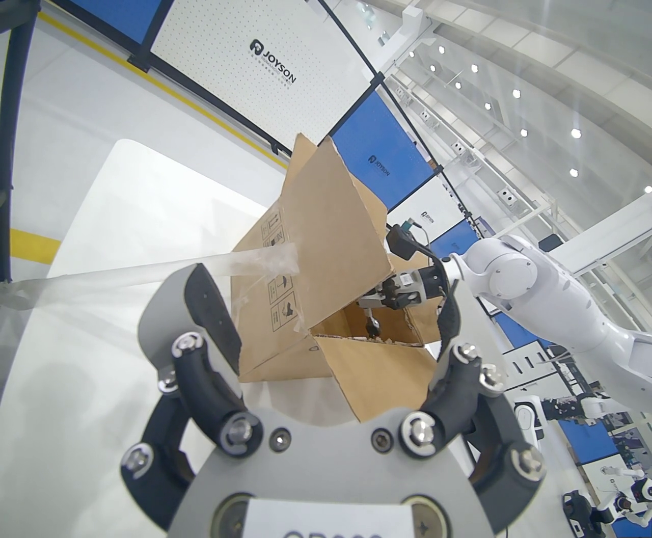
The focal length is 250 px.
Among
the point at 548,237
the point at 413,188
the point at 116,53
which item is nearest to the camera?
the point at 116,53

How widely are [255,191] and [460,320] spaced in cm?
193.9

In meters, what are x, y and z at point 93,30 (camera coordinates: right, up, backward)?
(-1.581, 1.577, -1.389)

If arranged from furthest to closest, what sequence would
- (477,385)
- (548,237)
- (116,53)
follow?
(548,237)
(116,53)
(477,385)

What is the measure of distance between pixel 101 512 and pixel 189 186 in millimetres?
484

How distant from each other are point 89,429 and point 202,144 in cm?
189.0

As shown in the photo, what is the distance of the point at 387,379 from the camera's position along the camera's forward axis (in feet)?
0.916

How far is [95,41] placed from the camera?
1372 mm

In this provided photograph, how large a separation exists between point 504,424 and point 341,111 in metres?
2.631

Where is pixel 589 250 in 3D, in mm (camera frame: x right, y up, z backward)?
(4827, 342, -4248)

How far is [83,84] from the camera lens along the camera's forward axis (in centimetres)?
115.5

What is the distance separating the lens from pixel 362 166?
2730 mm

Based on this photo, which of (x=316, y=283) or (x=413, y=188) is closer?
(x=316, y=283)

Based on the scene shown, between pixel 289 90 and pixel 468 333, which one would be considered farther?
pixel 289 90

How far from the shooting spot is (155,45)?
1.547 m

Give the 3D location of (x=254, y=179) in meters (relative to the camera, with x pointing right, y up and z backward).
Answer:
(-0.615, 0.715, -1.910)

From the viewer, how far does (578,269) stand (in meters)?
4.370

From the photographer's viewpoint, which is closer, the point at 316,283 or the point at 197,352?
the point at 197,352

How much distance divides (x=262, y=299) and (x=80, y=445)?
220 mm

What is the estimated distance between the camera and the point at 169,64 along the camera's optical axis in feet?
5.444

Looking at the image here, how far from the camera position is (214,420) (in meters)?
0.066

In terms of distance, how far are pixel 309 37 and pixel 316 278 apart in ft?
7.538

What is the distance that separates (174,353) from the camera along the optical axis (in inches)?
3.00
